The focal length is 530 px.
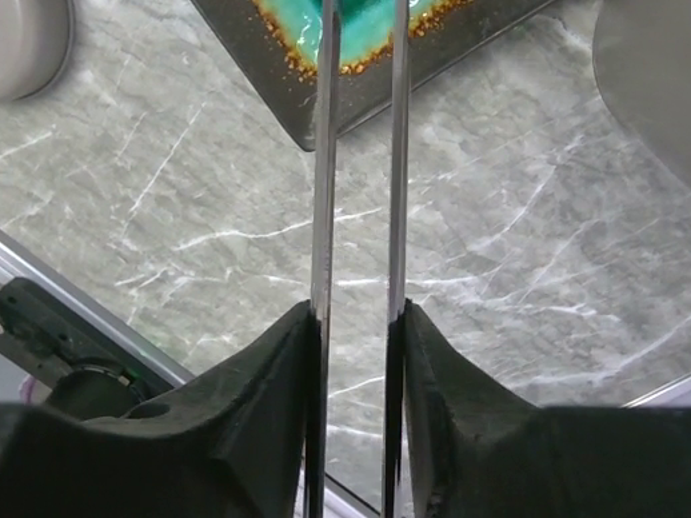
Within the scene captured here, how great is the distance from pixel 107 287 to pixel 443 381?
319 millimetres

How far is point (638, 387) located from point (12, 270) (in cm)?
41.9

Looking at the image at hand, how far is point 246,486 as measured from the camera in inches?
2.77

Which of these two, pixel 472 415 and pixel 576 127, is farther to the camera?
pixel 576 127

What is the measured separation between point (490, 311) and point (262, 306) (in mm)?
144

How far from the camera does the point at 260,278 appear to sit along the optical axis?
0.331 meters

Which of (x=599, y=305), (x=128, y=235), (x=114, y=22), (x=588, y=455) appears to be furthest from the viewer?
(x=128, y=235)

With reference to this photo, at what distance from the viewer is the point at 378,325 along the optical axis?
1.099 feet

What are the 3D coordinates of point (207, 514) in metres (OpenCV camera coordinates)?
(-0.016, 0.030, 0.062)

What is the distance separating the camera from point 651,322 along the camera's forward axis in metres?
0.301

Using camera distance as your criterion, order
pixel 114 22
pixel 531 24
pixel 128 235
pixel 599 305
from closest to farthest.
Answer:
pixel 531 24
pixel 114 22
pixel 599 305
pixel 128 235

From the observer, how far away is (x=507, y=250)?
29.3 centimetres

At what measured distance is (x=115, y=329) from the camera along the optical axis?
1.231 feet

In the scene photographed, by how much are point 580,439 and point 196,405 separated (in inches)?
2.38

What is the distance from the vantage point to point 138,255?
33.9cm

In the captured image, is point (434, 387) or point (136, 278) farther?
point (136, 278)

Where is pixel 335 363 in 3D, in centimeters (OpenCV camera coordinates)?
(-0.6, 7.1, 35.7)

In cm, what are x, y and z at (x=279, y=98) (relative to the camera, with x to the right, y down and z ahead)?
(-3.1, -7.6, 24.7)

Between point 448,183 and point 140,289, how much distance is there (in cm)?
21.2

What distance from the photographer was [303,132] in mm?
252

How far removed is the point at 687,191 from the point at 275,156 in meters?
0.217

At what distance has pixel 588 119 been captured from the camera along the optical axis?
249mm

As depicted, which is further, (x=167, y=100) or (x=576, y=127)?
(x=167, y=100)
